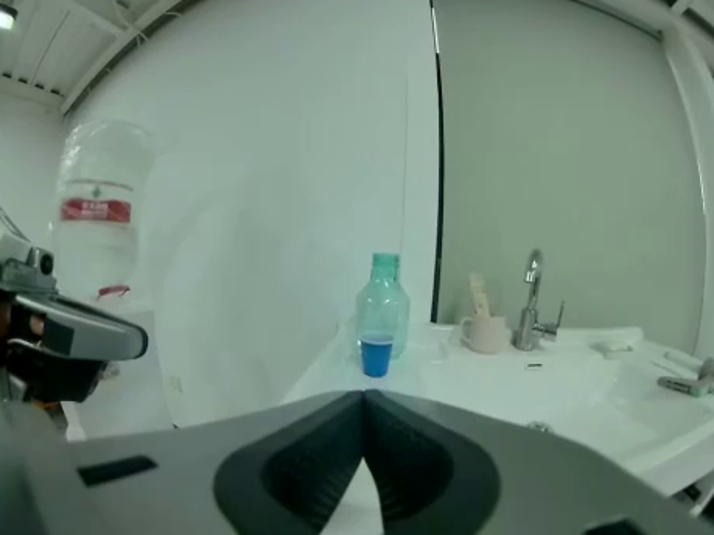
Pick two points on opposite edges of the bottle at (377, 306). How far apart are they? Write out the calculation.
Real span ≈ 11.7 cm
Opposite edges: (357, 306), (408, 306)
Span in pixels = 408 - 357 = 51 px
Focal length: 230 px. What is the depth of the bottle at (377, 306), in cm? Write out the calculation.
Distance = focal length * real span / span in pixels = 230 * 11.7 / 51 = 52.8 cm
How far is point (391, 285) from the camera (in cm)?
51.4
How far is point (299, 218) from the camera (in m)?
0.700
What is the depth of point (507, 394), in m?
0.420
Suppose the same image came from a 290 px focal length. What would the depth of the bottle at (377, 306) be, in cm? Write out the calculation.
Distance = focal length * real span / span in pixels = 290 * 11.7 / 51 = 66.5 cm
